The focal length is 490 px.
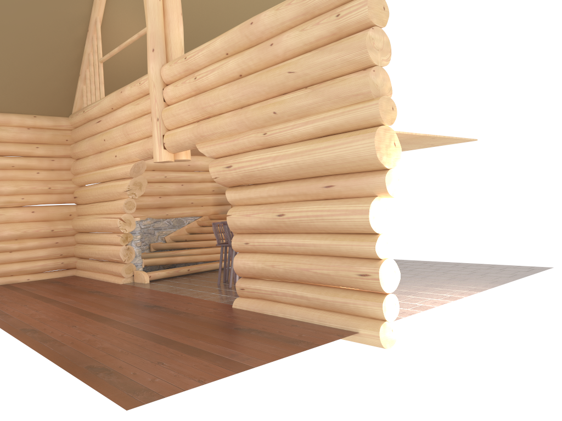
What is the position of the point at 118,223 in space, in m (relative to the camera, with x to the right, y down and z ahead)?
(-3.74, 0.30, 11.18)

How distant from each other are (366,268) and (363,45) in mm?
2647

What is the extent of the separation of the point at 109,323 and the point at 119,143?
5293 millimetres

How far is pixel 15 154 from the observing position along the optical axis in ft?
41.4

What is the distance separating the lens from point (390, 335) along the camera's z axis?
19.0 feet

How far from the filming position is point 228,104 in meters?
7.90

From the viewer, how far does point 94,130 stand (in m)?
12.3

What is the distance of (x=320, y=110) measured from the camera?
639 cm

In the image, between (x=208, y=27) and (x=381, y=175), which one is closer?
(x=381, y=175)

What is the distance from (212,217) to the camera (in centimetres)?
1426

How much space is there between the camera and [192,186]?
13.9 meters

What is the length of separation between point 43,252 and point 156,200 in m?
3.29

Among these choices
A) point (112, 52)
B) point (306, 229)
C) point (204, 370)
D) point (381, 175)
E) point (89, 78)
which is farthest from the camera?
point (89, 78)

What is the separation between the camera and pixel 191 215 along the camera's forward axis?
45.7 ft

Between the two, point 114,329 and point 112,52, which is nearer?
point 114,329

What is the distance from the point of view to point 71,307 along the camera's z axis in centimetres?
867

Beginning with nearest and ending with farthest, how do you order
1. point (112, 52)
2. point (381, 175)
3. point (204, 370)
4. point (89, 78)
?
1. point (204, 370)
2. point (381, 175)
3. point (112, 52)
4. point (89, 78)

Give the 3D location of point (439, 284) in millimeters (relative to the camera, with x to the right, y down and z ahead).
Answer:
(2875, 1341, 8839)

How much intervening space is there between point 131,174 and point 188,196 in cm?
316

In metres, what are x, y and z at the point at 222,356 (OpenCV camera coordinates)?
(-0.63, 1.57, 5.24)

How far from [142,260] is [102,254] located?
112 centimetres

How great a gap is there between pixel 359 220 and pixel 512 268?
5.88m

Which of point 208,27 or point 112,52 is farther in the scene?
point 208,27
